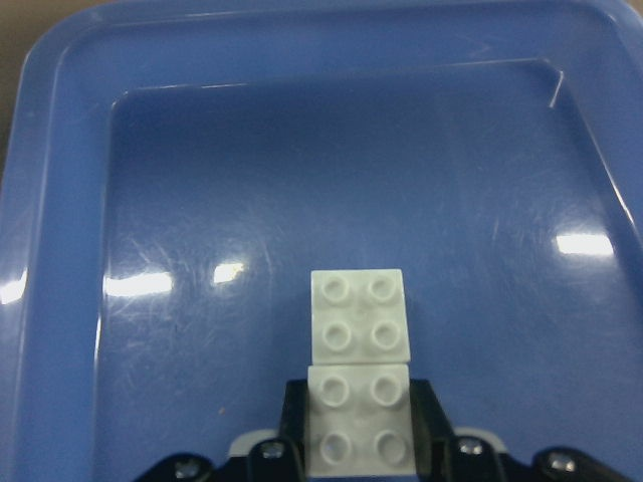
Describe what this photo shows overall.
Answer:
Two pale toy bricks with round studs are seen from above, end to end, over a shiny blue tray. Black gripper fingers are on either side of the nearer brick, and bright light reflects off the tray.
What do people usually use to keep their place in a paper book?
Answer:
A bookmark.
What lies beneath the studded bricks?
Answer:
A blue tray.
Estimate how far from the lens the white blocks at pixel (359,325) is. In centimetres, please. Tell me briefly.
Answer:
About 15.3 centimeters.
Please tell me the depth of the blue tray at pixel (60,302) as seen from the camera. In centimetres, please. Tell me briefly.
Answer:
Looks like 15.8 centimeters.
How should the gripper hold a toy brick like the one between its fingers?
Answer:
Gently, by its flat sides.
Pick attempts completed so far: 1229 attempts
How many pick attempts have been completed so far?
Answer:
So far, 1229 attempts have been completed.
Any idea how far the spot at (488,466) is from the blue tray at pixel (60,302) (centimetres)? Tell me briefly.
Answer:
roughly 14.0 centimeters
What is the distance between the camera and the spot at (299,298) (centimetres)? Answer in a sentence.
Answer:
I'd say 17.9 centimeters.
